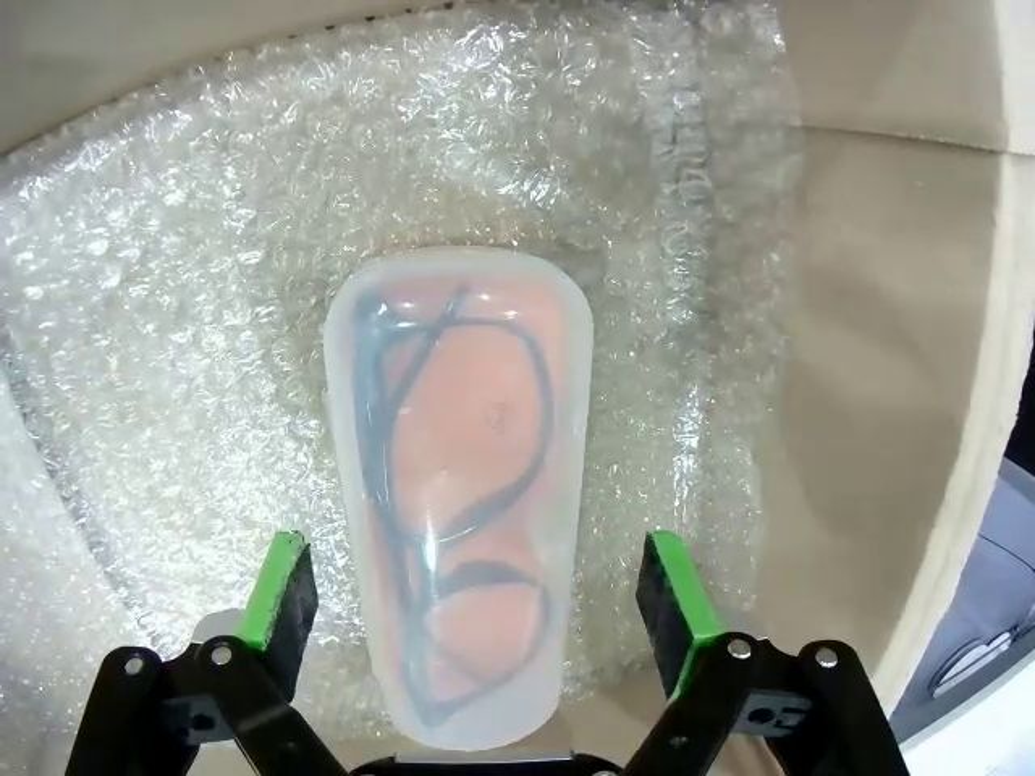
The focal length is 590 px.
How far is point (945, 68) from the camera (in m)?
0.064
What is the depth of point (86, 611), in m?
0.162
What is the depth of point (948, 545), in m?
0.098
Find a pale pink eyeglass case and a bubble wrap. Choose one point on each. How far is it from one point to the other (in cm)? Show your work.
Pale pink eyeglass case: at (461, 485), depth ≈ 14.4 cm
Bubble wrap: at (194, 324), depth ≈ 13.0 cm
Offset in the image plane ≈ 7.8 cm
Depth offset = 14.4 - 13.0 = 1.4 cm
Distance = sqrt(offset in the image plane^2 + depth offset^2) = sqrt(7.8^2 + 1.4^2) = 7.9 cm
